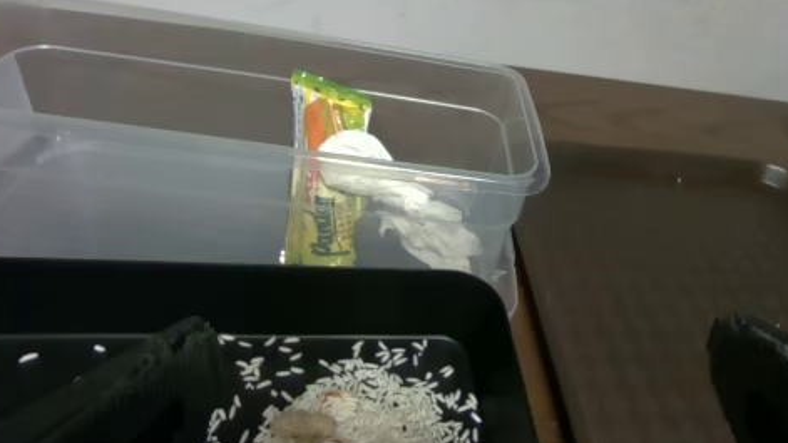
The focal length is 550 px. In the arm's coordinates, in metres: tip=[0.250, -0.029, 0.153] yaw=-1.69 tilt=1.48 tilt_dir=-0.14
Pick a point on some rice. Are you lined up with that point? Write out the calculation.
Rice: at (375, 393)
Going straight down, the gripper lands: below the image
Offset right in the image ≈ -0.009 m
Offset up in the image ≈ 0.093 m
Image right, in the arm's axes = (cos(yaw), sin(yaw)) = (cos(-1.69), sin(-1.69)) = (-0.119, -0.993)
Image up, in the arm's axes = (-sin(yaw), cos(yaw)) = (0.993, -0.119)
Move = offset right × image right + offset up × image up = -0.009 × (-0.119, -0.993) + 0.093 × (0.993, -0.119) = (0.093, -0.002) m
Target = tip + move = (0.250, -0.029) + (0.093, -0.002) = (0.343, -0.031) m
Length of the move = √(0.093² + (-0.002)²) = 0.093 m
Lined up (within 0.02 m)? 0.093 ≥ 0.02, so no
